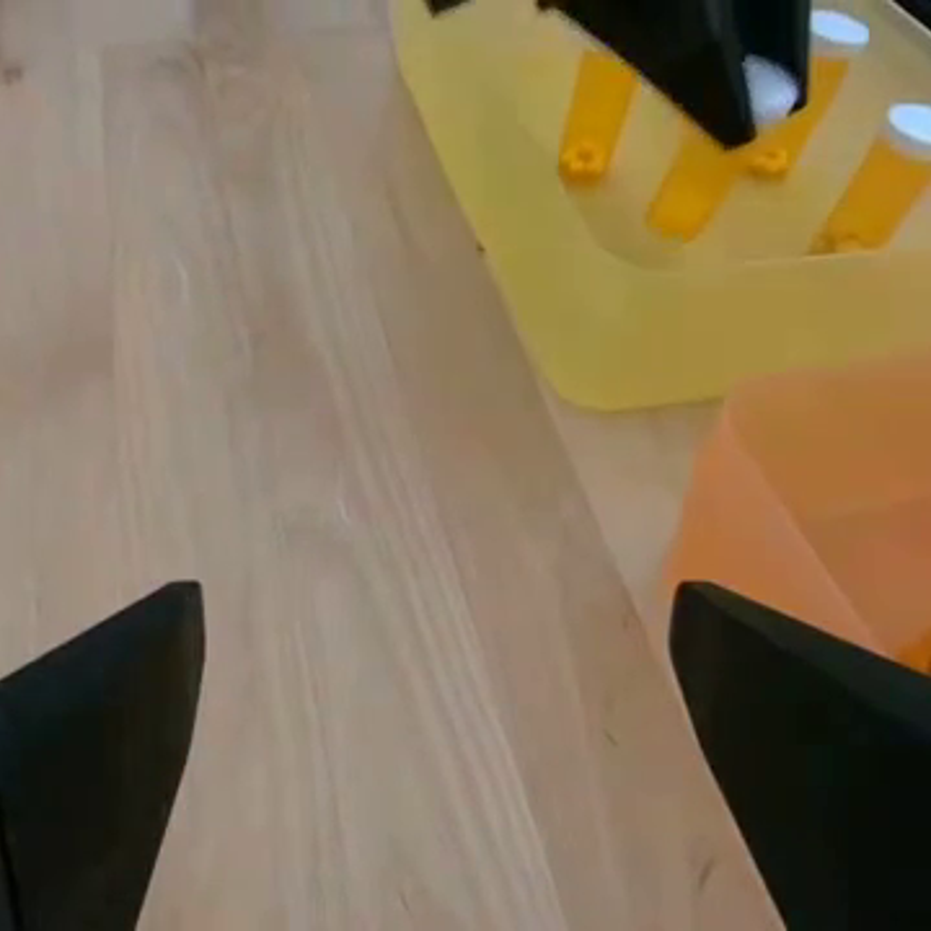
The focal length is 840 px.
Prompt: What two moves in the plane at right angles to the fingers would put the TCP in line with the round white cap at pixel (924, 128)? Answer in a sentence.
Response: 7.3 inches to the right and 2.6 inches up should do it.

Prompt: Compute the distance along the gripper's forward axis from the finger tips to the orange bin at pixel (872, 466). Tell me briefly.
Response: 5.3 inches more.

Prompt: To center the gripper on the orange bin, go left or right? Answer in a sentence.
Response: I'm going with right.

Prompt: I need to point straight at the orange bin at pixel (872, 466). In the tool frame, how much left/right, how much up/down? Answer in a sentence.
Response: To line the gripper up with the orange bin at pixel (872, 466) in its own frame, it should move 5.6 inches to the right and 1.2 inches down.

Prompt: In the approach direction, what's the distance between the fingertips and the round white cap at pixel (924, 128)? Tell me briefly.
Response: Around 8.4 inches forward.

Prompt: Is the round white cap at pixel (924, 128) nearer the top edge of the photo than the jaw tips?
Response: Yes.

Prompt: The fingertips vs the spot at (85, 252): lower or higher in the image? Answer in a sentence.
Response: The fingertips are lower in the image.

